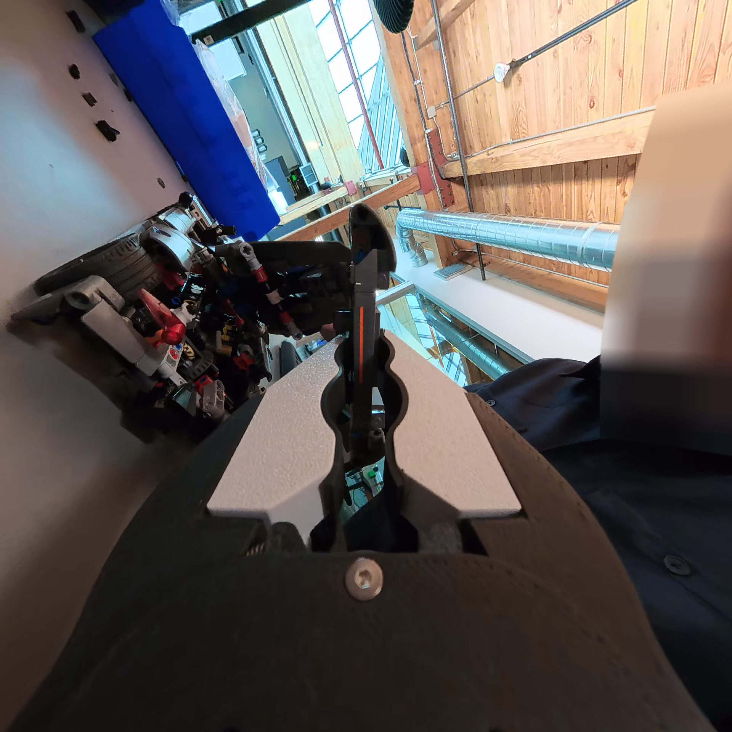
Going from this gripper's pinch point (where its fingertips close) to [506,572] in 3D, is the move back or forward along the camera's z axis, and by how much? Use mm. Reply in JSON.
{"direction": "back", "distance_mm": 102}

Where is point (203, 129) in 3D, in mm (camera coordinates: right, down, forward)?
(-237, -345, 448)

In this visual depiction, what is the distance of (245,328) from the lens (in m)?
0.206

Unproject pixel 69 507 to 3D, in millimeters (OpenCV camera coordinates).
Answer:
(-104, 50, 108)

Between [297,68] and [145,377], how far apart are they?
679.4 centimetres

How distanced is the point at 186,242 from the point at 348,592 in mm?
195

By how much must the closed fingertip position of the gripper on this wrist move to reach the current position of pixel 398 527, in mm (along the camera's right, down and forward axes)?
(37, 200, 199)

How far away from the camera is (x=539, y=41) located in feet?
7.707

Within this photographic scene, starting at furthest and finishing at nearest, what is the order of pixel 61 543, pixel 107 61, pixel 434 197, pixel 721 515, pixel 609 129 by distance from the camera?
1. pixel 434 197
2. pixel 609 129
3. pixel 107 61
4. pixel 721 515
5. pixel 61 543

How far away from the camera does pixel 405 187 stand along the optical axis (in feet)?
12.865

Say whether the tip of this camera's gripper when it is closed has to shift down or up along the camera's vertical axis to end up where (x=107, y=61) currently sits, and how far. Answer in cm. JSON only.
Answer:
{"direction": "up", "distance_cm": 36.3}

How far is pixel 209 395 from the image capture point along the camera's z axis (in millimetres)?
180

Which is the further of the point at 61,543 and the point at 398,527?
the point at 398,527

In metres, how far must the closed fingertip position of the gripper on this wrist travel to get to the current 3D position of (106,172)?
0.269

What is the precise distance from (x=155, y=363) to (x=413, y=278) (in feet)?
16.093

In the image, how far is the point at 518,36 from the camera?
2.482 meters

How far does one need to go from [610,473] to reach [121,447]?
41.3 cm

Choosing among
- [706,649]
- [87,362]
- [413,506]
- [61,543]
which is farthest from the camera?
[706,649]

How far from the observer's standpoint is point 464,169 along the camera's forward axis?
3259 mm

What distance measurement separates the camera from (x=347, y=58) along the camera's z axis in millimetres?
4554

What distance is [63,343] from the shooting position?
5.38 inches

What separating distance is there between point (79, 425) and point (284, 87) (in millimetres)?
6664

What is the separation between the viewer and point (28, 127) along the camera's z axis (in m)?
0.182

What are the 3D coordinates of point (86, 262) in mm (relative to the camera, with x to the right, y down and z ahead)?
(-125, -46, 138)

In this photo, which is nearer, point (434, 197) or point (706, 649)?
point (706, 649)

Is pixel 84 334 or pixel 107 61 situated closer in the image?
pixel 84 334

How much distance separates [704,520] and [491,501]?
34.5cm
